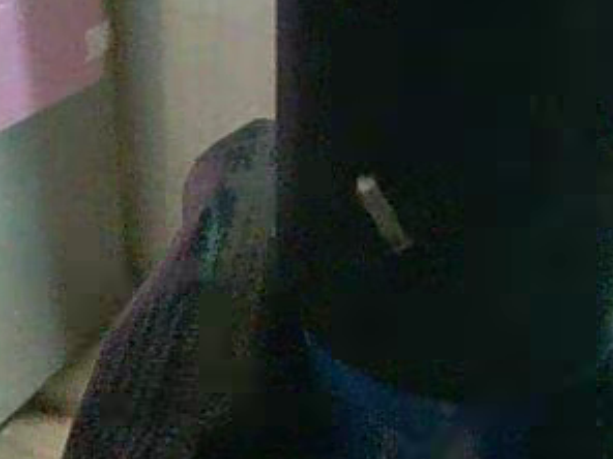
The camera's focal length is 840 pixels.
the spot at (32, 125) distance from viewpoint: 35 inches
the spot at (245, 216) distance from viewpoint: 3 inches
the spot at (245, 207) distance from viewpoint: 3 inches
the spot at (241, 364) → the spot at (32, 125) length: 35 inches
